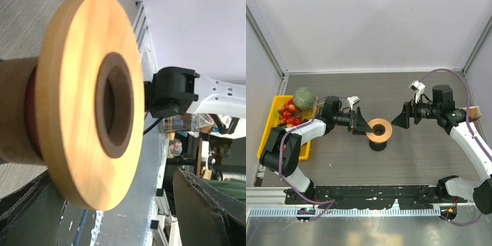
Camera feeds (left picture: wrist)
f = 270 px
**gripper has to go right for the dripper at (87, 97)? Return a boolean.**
False

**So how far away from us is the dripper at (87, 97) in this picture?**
0.124 metres

